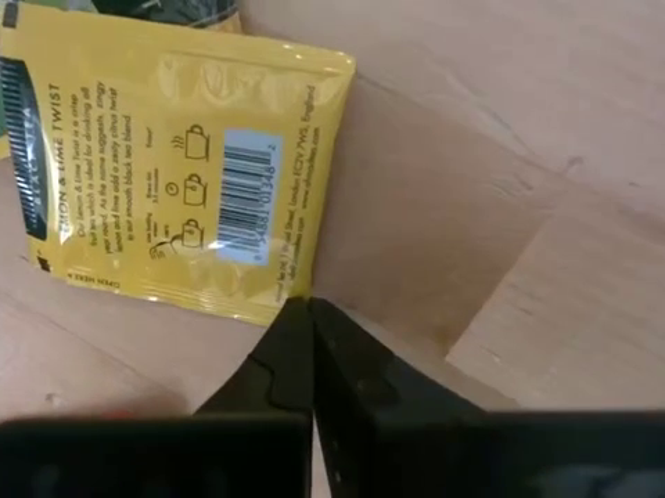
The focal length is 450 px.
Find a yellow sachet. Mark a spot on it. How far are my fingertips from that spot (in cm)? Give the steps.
Where the fingertips would meet: at (310, 323), depth ≈ 10.9 cm
Yellow sachet: at (175, 119), depth ≈ 9.6 cm
Forward = object depth - fingertip depth = 9.6 - 10.9 = -1.3 cm
Right of the fingertips ≈ -3.0 cm
Down from the fingertips ≈ -4.6 cm
Straight-line distance = √(forward² + right² + down²) = √((-1.3)² + (-3.0)² + (-4.6)²) = 5.6 cm
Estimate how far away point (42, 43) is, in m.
0.095
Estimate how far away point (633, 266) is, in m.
0.089
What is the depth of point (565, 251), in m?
0.091
